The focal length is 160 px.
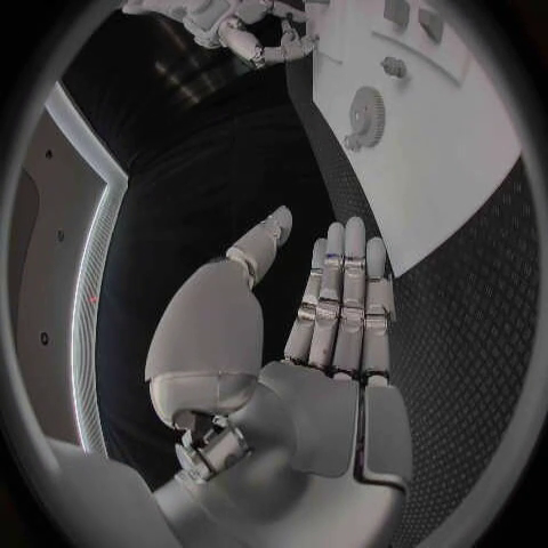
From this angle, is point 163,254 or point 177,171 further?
point 177,171

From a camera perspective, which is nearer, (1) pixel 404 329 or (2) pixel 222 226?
(1) pixel 404 329

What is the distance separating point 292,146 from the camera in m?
0.83

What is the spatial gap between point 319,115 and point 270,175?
56.7cm

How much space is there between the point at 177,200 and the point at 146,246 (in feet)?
1.04

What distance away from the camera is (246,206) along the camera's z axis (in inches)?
29.80

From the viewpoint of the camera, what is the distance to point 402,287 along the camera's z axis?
0.15 meters

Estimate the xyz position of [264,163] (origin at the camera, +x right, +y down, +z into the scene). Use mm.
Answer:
(-74, -526, 837)

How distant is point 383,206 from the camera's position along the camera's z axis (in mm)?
163

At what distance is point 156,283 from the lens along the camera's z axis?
2.358ft

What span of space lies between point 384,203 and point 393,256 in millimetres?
54

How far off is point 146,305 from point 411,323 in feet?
3.35

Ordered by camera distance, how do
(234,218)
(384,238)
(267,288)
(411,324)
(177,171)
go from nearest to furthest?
1. (411,324)
2. (384,238)
3. (267,288)
4. (234,218)
5. (177,171)

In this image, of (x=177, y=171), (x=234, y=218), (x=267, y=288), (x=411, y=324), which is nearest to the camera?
(x=411, y=324)

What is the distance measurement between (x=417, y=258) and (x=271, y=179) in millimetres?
800

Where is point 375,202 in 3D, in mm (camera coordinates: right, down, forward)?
(133, -78, 179)

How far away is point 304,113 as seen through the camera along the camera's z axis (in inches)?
14.36

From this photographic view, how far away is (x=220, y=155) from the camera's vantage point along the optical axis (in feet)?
3.04

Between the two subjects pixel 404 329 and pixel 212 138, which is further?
pixel 212 138

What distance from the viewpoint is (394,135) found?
107 mm

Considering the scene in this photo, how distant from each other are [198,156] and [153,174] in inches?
19.83

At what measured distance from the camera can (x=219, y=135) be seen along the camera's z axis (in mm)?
1005

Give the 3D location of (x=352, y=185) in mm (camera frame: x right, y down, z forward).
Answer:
(128, -122, 232)
